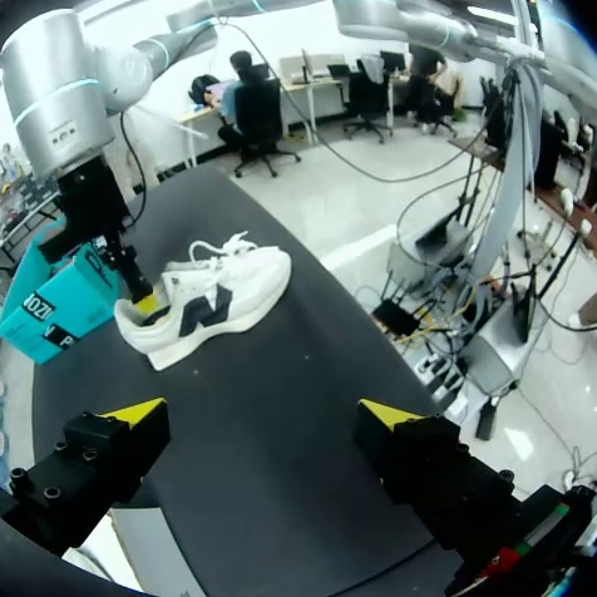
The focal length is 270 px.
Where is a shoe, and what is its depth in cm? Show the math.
Position in the image: (220, 295)
Endpoints: (180, 263), (233, 332)
Span in pixels = √((233 − 180)² + (332 − 263)²) = 87 px
Physical span ≈ 13.0 cm
Depth = focal length × physical span / span in pixels = 270 × 13.0 / 87 = 40.3 cm
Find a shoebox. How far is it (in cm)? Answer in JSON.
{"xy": [55, 302], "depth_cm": 39.8}
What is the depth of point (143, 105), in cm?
212.5
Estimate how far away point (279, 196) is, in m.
2.09
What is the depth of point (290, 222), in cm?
182.6
